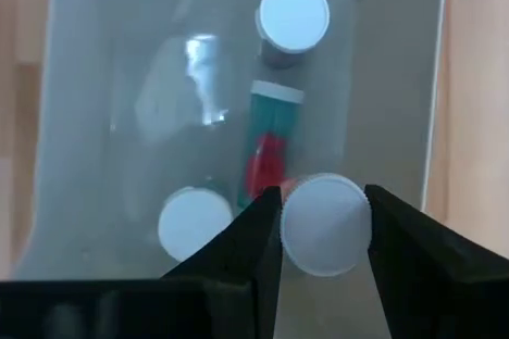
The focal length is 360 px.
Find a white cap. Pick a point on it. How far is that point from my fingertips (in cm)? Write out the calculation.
Where the fingertips would meet: at (331, 204), depth ≈ 10.9 cm
White cap: at (325, 216), depth ≈ 9.5 cm
Ahead = object depth - fingertip depth = 9.5 - 10.9 = -1.4 cm
Right of the fingertips ≈ -0.3 cm
Down from the fingertips ≈ 0.1 cm
Total distance = √(ahead² + right² + down²) = √((-1.4)² + (-0.3)² + 0.1²) = 1.4 cm
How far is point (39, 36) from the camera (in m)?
0.18
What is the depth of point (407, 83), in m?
0.15
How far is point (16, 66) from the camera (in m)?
0.17
